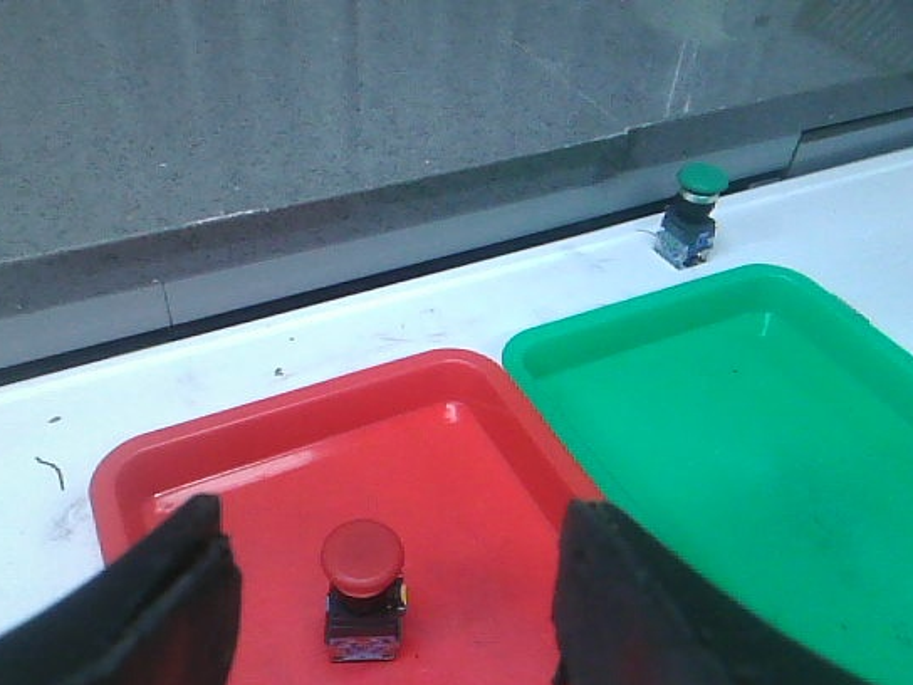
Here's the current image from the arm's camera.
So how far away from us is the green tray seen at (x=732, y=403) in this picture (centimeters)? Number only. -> 56.2
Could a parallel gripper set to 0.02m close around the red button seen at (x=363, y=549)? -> No.
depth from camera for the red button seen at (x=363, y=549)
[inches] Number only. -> 14.8
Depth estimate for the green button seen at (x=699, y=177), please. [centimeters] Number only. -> 64.8
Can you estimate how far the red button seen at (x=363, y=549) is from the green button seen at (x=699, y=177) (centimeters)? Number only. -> 43.5
